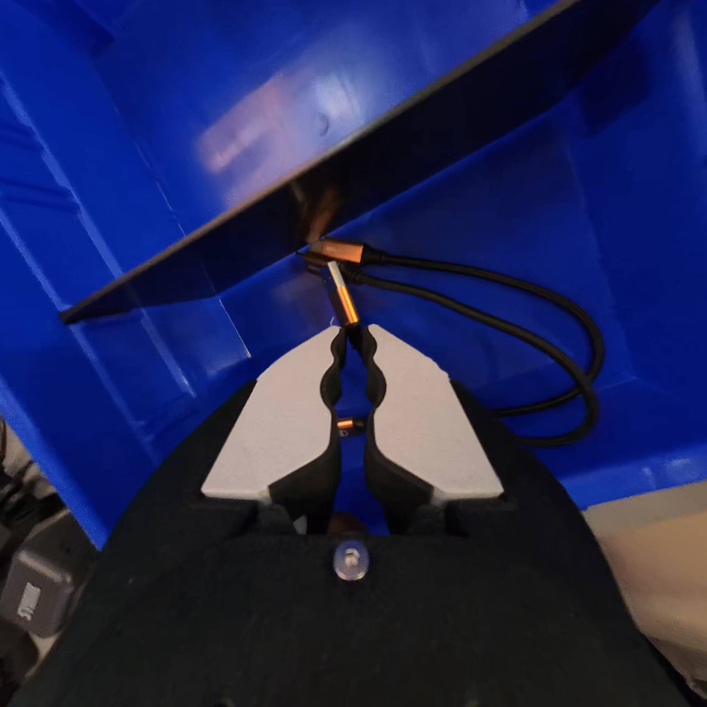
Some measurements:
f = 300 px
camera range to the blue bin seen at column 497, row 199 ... 136 mm
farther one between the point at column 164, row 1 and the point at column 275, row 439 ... the point at column 164, row 1
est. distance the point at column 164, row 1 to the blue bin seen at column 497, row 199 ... 179 mm
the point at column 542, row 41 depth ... 69 mm
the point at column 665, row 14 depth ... 79 mm
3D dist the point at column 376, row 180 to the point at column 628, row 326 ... 130 mm
